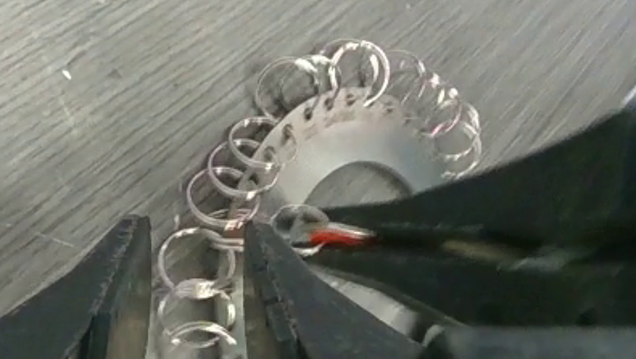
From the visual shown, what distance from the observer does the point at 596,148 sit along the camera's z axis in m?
0.145

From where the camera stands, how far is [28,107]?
0.178 meters

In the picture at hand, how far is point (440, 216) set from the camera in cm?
18.4

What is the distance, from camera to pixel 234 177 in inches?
8.89

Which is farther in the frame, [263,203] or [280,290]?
[263,203]

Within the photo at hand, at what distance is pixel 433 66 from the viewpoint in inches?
11.78

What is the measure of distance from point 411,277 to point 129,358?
0.093 metres

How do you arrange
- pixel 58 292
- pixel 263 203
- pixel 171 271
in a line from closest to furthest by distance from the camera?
pixel 58 292, pixel 171 271, pixel 263 203

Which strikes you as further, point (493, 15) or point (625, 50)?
point (625, 50)

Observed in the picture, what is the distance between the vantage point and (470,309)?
0.557 ft

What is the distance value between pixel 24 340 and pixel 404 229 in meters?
0.128

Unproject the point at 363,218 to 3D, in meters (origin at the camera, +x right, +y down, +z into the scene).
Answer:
(0.012, 0.011, 0.204)

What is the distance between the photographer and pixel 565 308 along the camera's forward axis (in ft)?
0.472

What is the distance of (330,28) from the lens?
10.14 inches

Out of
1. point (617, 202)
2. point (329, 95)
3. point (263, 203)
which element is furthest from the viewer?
point (329, 95)

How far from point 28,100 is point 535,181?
0.128m

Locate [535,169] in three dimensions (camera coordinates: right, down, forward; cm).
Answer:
(4.7, -0.2, 16.3)

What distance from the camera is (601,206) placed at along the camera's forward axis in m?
0.140

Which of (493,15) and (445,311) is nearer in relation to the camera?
(445,311)

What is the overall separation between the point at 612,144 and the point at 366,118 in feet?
0.450

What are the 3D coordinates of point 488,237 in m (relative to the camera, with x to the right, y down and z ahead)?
(0.039, 0.013, 0.173)

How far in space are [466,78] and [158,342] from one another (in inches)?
7.11

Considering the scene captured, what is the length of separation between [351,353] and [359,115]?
195mm
